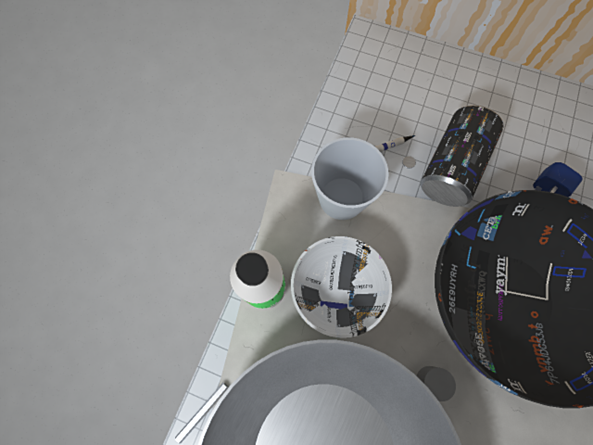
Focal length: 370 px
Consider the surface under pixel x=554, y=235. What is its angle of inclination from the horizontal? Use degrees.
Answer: approx. 43 deg
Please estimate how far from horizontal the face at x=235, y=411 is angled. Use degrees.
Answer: approx. 57 deg
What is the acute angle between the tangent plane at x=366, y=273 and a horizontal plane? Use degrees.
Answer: approx. 57 deg
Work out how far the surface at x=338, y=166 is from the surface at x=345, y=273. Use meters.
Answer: approx. 0.139 m
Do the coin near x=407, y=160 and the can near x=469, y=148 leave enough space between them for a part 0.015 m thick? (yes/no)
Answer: yes
